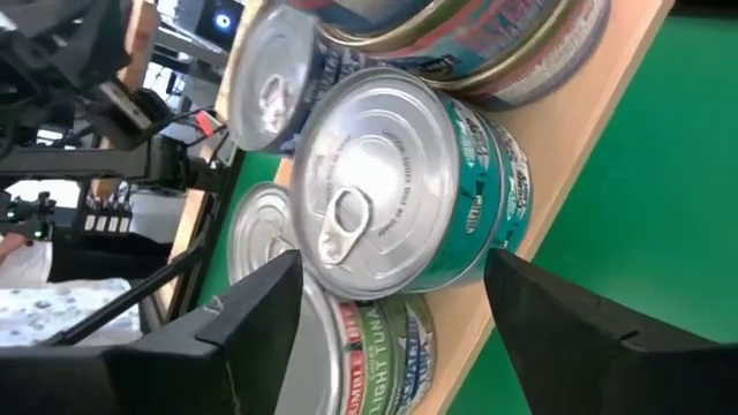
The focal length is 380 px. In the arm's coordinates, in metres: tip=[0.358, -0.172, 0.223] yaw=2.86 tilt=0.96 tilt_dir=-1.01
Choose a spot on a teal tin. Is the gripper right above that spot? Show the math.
Teal tin: at (403, 197)
Spot straight below the gripper: (437, 273)
Offset right in the picture ≈ -0.009 m
Offset up in the picture ≈ 0.025 m
Picture right, in the arm's axes = (cos(yaw), sin(yaw)) = (cos(2.86), sin(2.86)) = (-0.961, 0.278)
Picture up, in the arm's axes = (-sin(yaw), cos(yaw)) = (-0.278, -0.961)
Move = offset right · picture right + offset up · picture up = -0.009 · (-0.961, 0.278) + 0.025 · (-0.278, -0.961) = (0.002, -0.027) m
Goal = tip + move = (0.358, -0.172) + (0.002, -0.027) = (0.360, -0.199) m
Distance to move = √(0.002² + (-0.027)²) = 0.027 m
Lined up (within 0.02 m)? 0.027 ≥ 0.02, so no
